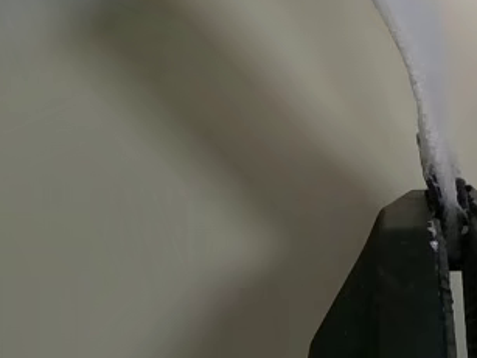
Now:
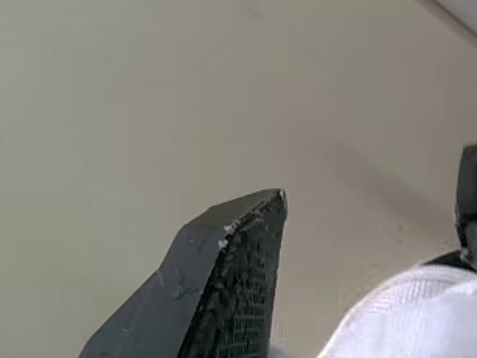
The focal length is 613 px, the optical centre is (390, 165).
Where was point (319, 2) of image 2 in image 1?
out of view
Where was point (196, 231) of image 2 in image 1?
on the gripper
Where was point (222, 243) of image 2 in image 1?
on the gripper
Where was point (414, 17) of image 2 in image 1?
out of view
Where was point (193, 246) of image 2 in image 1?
on the gripper
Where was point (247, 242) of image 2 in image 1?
on the gripper
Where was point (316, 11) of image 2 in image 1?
out of view
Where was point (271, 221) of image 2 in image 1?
on the gripper
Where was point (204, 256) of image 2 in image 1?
on the gripper
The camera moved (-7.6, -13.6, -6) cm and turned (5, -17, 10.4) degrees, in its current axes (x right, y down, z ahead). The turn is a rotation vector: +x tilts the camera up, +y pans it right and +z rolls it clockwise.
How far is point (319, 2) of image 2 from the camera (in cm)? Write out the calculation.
Match in image 1: out of view, so can't triangulate
Estimated depth: about 25.6 cm
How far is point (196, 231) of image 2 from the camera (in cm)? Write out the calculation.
Match in image 1: it moves with the camera, so can't triangulate
Estimated depth: about 7.7 cm
